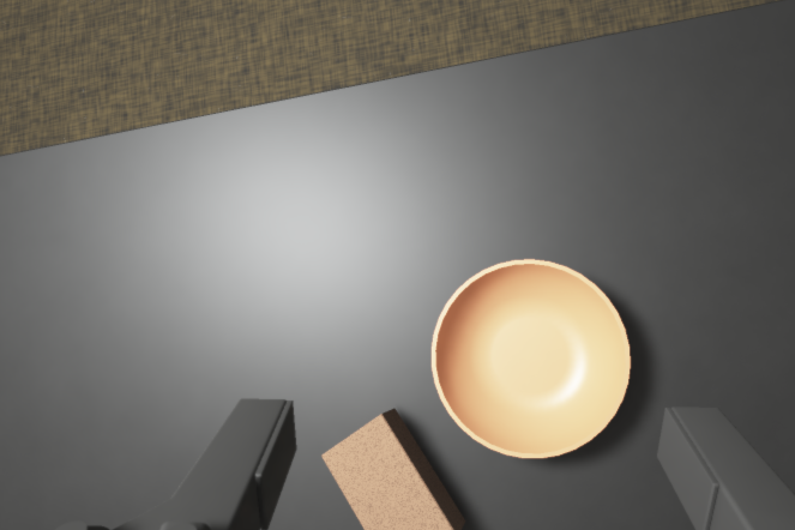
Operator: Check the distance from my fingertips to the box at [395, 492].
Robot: 0.324 meters.
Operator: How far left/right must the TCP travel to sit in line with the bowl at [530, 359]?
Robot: 0.060 meters to the right.
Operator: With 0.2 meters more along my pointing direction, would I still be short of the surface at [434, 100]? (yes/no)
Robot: Yes.
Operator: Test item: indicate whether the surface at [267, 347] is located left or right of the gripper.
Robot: Left.
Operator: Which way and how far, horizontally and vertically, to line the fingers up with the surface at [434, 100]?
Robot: 0.013 meters to the left / 0.031 meters up.
